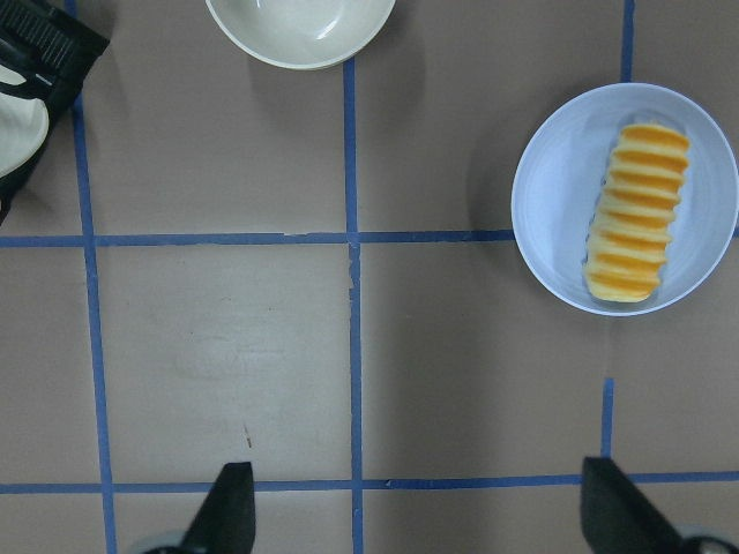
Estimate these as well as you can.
**what is distance of the spot at pixel (416, 157) to the camera
Answer in a sentence.**
The spot at pixel (416, 157) sits about 481 mm away.

**what is distance of the spot at pixel (285, 462) to the camera
Answer in a sentence.**
The spot at pixel (285, 462) sits about 516 mm away.

**what is distance of the spot at pixel (397, 44) to the camera
Answer in a sentence.**
The spot at pixel (397, 44) sits about 468 mm away.

**what is distance of the spot at pixel (27, 189) to the camera
Answer in a sentence.**
The spot at pixel (27, 189) sits about 479 mm away.

**what is distance of the spot at pixel (662, 58) to the camera
Answer in a sentence.**
The spot at pixel (662, 58) sits about 473 mm away.

